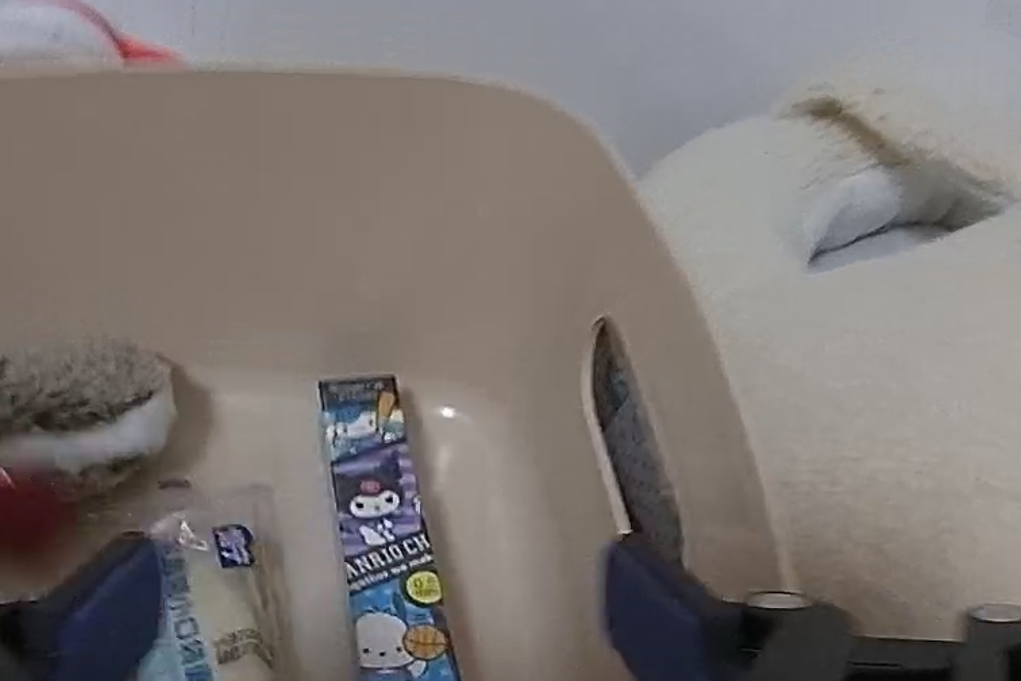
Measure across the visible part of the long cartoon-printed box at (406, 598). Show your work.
True size ≈ 2.5 cm
Opposite edges: (349, 611), (445, 590)
Size in the image = sqrt((445 - 349)^2 + (611 - 590)^2) = 98 px
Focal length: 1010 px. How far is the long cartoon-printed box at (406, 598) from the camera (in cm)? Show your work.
Depth = focal length * true size / size in the image = 1010 * 2.5 / 98 = 25.8 cm
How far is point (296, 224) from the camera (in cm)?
28.8
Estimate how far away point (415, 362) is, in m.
0.31
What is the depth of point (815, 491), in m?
0.20
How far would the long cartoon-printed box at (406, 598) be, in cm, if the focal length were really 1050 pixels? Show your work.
Depth = focal length * true size / size in the image = 1050 * 2.5 / 98 = 26.8 cm
